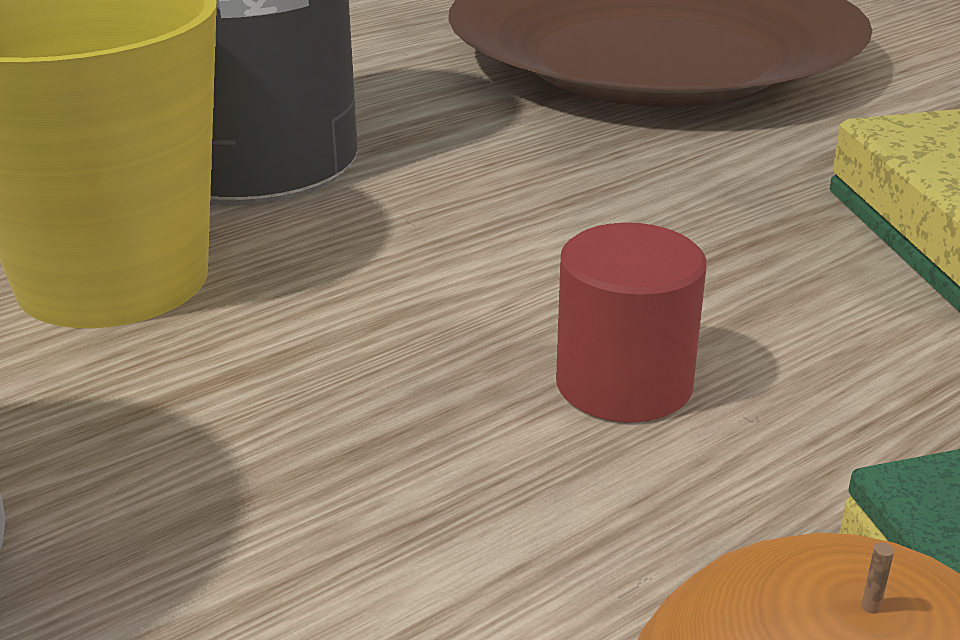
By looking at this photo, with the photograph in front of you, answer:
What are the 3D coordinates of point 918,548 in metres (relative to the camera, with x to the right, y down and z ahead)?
(0.081, 0.042, 0.223)

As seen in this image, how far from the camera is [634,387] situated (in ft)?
0.95

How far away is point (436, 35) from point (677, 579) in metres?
0.36

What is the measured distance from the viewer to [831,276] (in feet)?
1.18

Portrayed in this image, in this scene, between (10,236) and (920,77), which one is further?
(920,77)

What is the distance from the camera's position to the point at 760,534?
26.2 centimetres

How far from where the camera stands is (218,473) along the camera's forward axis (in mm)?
281

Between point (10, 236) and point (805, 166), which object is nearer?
point (10, 236)

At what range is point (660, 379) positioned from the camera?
29.1 cm

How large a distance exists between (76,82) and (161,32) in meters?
0.07

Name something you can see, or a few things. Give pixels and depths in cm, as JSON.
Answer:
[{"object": "cylinder", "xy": [629, 321], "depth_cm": 28.1}]

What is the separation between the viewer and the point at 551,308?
34.4cm

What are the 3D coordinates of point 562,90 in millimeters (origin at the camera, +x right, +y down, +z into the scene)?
(33, -93, 490)

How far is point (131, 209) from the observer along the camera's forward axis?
1.037 ft

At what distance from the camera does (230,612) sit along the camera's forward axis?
0.797 feet

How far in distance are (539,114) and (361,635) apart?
27.4 centimetres

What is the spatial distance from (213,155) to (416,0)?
239 millimetres

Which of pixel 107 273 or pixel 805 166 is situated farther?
pixel 805 166
